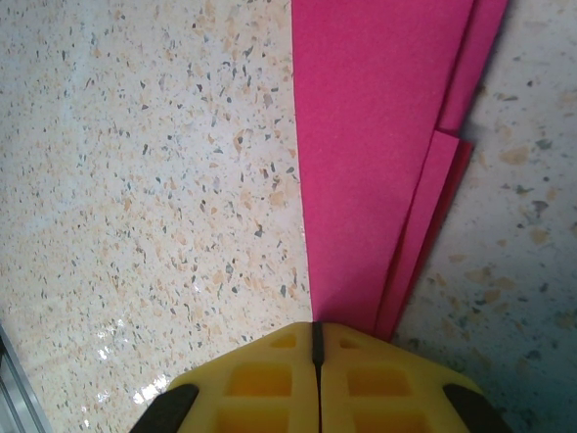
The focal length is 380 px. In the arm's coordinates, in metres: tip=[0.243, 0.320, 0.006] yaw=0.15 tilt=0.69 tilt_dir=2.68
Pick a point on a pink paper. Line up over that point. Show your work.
Pink paper: at (378, 28)
Going straight down, the gripper lands at: (325, 340)
Gap right in the image ≈ 0.017 m
Gap up in the image ≈ 0.070 m
Image right, in the arm's axes = (cos(yaw), sin(yaw)) = (cos(0.15), sin(0.15)) = (0.989, 0.149)
Image up, in the arm's axes = (-sin(yaw), cos(yaw)) = (-0.149, 0.989)
Move = gap right × image right + gap up × image up = 0.017 × (0.989, 0.149) + 0.070 × (-0.149, 0.989) = (0.006, 0.072) m
New position = tip + move = (0.243, 0.320) + (0.006, 0.072) = (0.249, 0.392) m
Length of the move = √(0.006² + 0.072²) = 0.072 m
Lined up to begin with (within 0.02 m)? 0.072 ≥ 0.02, so no
